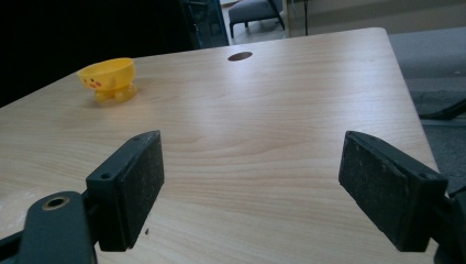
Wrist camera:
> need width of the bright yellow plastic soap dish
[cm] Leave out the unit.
8.8
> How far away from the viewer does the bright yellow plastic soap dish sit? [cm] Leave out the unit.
37.9
